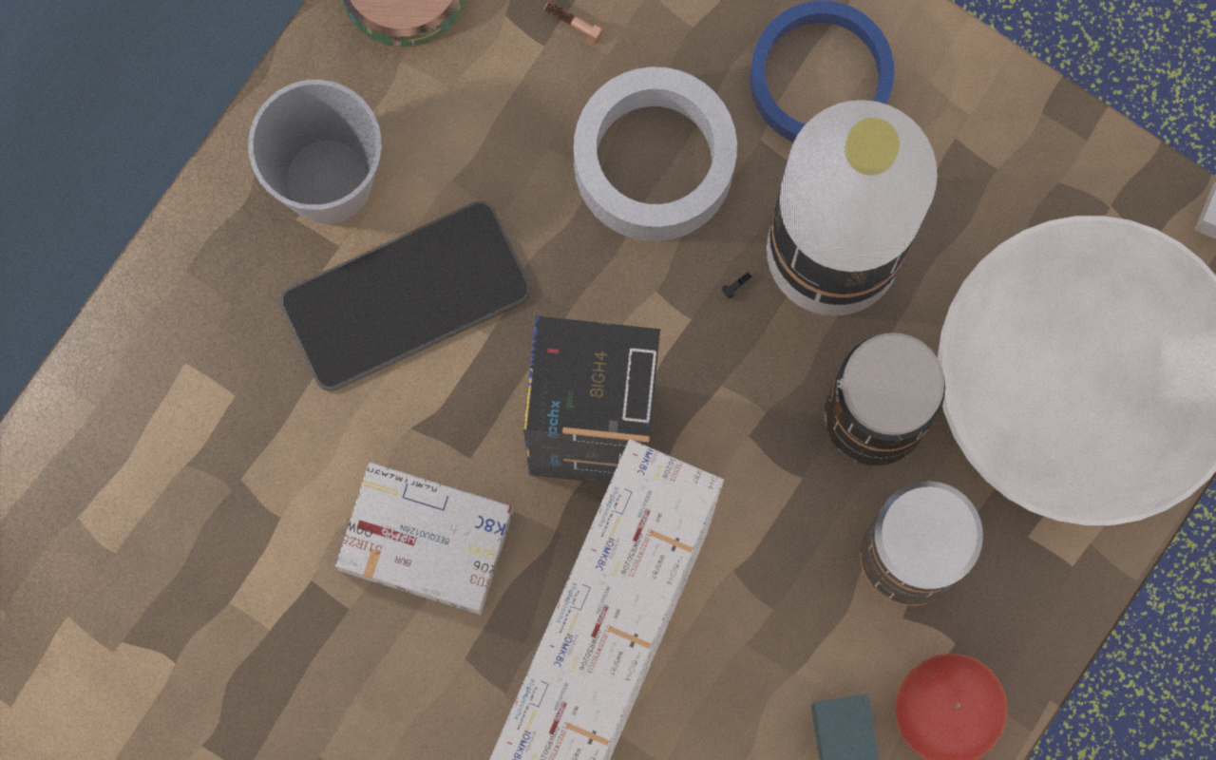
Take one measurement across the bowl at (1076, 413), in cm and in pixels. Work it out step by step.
Physical span: about 19.4 cm
Opposite edges: (1076, 216), (1076, 522)
Span in pixels = 522 - 216 = 306 px
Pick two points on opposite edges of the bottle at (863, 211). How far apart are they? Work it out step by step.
Physical span: about 8.5 cm
Opposite edges: (780, 188), (917, 227)
Span in pixels = sqrt((917 - 780)^2 + (227 - 188)^2) = 142 px
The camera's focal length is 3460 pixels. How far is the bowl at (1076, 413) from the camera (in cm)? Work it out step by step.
Distance = focal length * physical span / span in pixels = 3460 * 19.4 / 306 = 219.4 cm
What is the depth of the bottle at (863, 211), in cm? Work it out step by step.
Distance = focal length * physical span / span in pixels = 3460 * 8.5 / 142 = 207.1 cm
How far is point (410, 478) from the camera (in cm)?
220.2
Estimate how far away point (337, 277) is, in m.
2.242
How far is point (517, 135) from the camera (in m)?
2.266
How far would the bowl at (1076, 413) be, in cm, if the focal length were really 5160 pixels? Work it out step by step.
Distance = focal length * physical span / span in pixels = 5160 * 19.4 / 306 = 327.1 cm
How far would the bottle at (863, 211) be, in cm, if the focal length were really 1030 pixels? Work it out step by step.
Distance = focal length * physical span / span in pixels = 1030 * 8.5 / 142 = 61.7 cm
